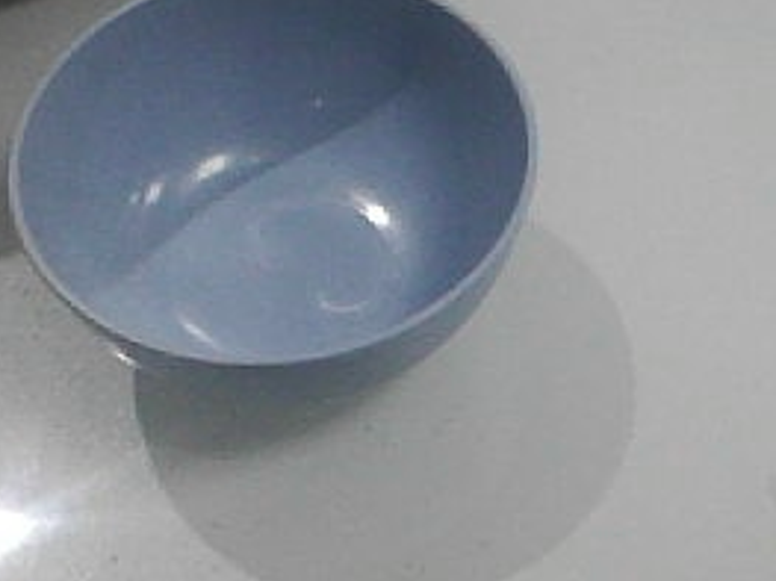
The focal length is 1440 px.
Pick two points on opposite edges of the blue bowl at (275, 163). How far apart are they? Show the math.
Real size ~ 13.2 cm
Opposite edges: (13, 150), (528, 187)
Size in the image = sqrt((528 - 13)**2 + (187 - 150)**2) = 516 px
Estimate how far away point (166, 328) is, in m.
0.409
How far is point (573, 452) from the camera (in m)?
0.384
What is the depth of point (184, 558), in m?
0.371
